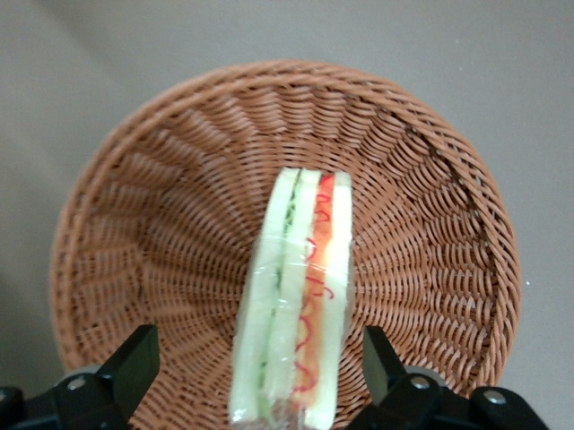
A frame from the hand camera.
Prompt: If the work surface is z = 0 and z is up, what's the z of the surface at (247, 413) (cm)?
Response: About 12.9 cm

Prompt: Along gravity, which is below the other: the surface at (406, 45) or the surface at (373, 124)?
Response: The surface at (406, 45)

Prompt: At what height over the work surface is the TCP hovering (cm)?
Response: About 10.5 cm

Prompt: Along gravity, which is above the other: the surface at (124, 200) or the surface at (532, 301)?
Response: The surface at (124, 200)

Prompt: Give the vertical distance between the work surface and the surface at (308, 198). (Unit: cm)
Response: About 5.1 cm

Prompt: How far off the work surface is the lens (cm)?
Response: About 26.0 cm

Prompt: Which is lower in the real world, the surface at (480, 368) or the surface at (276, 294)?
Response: The surface at (480, 368)

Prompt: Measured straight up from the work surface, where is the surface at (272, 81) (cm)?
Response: About 5.4 cm

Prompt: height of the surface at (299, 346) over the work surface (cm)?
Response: About 11.2 cm

